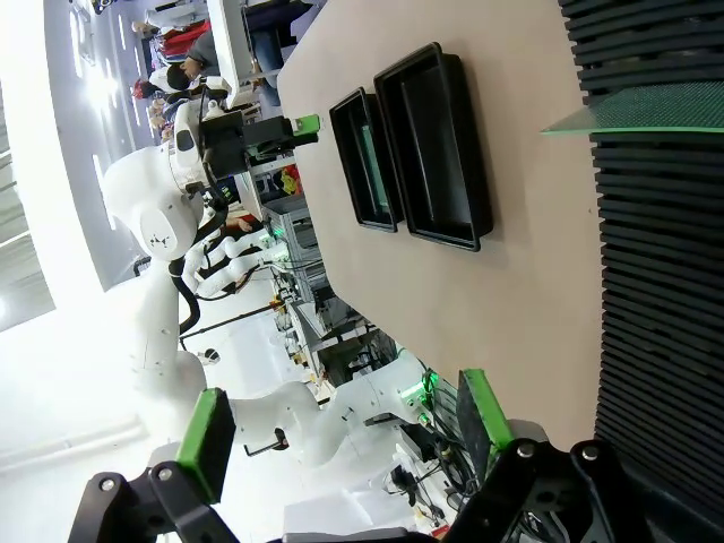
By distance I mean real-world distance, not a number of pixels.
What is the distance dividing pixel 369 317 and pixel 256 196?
1623mm

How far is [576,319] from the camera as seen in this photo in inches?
12.00

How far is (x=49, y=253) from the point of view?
3.172 metres

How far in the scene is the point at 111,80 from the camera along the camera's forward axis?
16.005 ft

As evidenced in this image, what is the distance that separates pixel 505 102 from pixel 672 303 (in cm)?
20.0

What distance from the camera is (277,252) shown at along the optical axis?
2.658m

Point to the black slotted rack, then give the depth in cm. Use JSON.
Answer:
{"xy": [661, 294], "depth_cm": 20.0}

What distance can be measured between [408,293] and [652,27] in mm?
508

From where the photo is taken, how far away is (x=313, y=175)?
2.943ft

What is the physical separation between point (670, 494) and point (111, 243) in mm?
4952

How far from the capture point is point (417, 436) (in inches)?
46.36

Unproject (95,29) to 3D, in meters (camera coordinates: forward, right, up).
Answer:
(3.926, -3.595, 3.359)

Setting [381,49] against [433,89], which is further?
[381,49]

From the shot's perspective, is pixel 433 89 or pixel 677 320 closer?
pixel 677 320

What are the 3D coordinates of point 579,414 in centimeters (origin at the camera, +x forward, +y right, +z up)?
(32.9, 20.0, -12.4)

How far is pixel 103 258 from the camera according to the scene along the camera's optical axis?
12.146 ft

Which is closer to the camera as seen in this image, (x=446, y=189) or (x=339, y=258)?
(x=446, y=189)

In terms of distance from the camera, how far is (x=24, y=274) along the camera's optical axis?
315.5 cm
